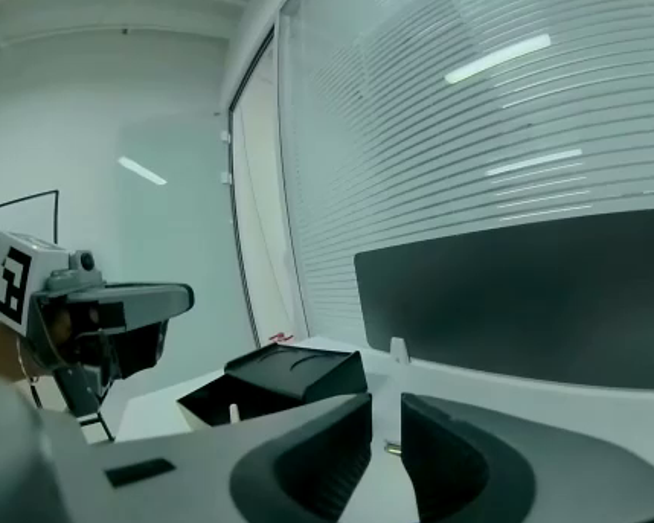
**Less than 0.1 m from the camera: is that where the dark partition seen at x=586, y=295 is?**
Nope

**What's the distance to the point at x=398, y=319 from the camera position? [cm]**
Somewhere near 44.7 cm.

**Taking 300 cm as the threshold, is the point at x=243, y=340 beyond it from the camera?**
Nope

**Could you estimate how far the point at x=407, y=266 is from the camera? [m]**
Estimated at 0.415 m.

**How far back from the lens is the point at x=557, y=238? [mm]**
Maybe 201 mm.

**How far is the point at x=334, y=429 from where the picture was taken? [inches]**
It's 2.8 in away.

